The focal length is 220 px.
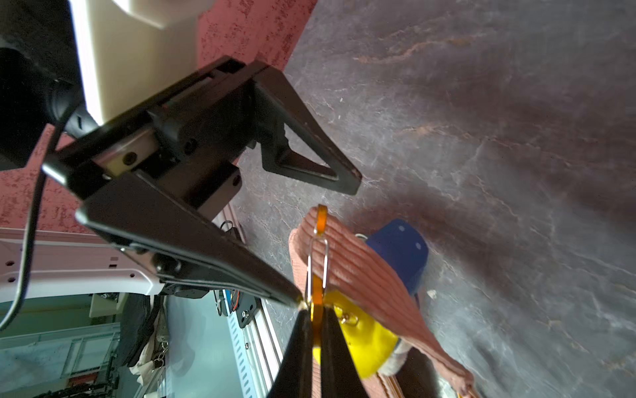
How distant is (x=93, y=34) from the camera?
65 mm

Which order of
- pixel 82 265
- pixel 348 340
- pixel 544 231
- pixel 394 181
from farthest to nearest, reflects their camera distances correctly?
pixel 82 265 > pixel 394 181 > pixel 544 231 > pixel 348 340

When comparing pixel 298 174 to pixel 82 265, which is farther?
pixel 82 265

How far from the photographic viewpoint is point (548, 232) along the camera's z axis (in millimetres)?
175

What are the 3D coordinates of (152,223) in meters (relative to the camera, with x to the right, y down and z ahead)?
(-0.056, 0.009, 0.077)

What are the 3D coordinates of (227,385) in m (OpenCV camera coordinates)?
(-0.168, 0.342, 0.429)

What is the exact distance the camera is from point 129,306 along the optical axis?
76.9cm

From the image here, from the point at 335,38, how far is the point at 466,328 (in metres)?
0.447

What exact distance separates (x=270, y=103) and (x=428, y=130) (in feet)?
0.676

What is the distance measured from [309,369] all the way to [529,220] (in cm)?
21.6

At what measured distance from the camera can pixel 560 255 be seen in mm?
168

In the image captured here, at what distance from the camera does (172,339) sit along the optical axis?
665mm

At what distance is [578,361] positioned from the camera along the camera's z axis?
0.153 meters

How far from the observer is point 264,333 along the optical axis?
0.387 meters

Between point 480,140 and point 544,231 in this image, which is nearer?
point 544,231

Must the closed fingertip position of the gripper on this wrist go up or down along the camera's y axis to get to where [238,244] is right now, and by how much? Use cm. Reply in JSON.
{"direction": "up", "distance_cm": 3.3}

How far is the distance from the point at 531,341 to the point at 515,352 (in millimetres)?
14

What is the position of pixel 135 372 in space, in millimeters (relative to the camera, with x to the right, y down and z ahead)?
(-494, 461, 617)

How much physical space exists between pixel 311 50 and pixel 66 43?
1.384 feet

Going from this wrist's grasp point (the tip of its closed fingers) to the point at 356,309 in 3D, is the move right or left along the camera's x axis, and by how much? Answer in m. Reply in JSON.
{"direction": "right", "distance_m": 0.018}

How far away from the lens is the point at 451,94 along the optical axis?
24.7 cm

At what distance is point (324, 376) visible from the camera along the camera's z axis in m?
0.067

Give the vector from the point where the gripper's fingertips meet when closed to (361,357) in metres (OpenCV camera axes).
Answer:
(0.021, 0.018, 0.006)

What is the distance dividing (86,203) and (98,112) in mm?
38

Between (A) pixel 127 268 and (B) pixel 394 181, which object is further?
(A) pixel 127 268

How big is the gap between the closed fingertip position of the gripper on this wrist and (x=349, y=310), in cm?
1.6

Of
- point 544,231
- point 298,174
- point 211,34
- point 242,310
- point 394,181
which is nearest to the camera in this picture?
point 298,174
